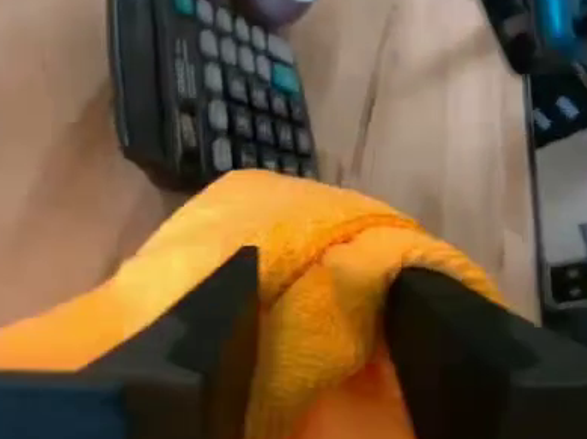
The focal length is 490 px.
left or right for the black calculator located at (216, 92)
Left.
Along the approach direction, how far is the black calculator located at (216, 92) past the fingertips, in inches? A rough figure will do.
7 inches.
